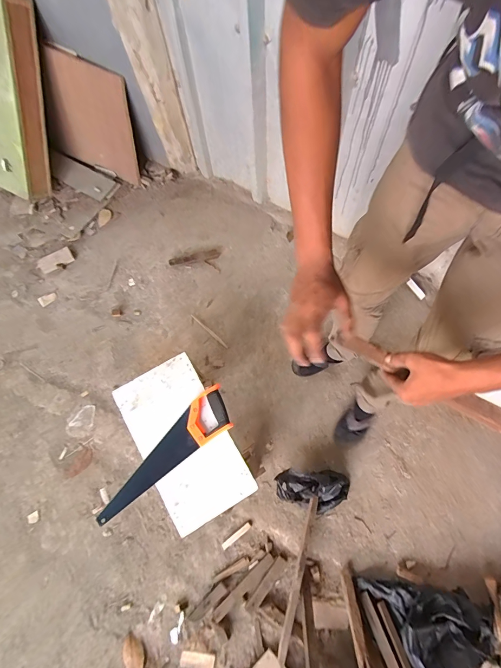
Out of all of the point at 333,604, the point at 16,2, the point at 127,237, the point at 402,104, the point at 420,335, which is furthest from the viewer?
the point at 127,237

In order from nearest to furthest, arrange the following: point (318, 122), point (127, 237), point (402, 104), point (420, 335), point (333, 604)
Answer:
point (318, 122) → point (420, 335) → point (402, 104) → point (333, 604) → point (127, 237)

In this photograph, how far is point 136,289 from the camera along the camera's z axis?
138.5cm

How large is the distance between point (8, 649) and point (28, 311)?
1.059 meters

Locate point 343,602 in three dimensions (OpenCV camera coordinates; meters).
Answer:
(0.284, 0.811, 0.959)

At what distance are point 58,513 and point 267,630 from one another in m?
0.741

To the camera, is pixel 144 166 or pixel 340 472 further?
pixel 144 166

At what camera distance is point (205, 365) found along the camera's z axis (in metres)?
1.266

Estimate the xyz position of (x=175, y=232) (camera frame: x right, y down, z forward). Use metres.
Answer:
(-0.285, -0.393, 1.461)

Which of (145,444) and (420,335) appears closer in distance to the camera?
(420,335)

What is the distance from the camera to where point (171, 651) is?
968 mm

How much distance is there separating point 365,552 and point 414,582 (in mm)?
155

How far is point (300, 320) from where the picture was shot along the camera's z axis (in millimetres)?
487

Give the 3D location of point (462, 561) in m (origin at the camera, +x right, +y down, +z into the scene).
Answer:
(0.662, 0.711, 0.960)

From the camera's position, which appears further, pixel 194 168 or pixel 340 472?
pixel 194 168

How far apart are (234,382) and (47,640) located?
0.927m

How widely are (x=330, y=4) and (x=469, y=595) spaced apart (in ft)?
4.438

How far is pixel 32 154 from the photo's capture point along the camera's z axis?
1376 mm

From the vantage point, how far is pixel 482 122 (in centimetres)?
31.9

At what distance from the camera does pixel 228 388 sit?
1.218m

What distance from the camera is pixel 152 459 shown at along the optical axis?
2.980 feet

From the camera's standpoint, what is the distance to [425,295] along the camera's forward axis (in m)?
1.276

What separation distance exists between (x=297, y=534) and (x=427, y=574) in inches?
16.23
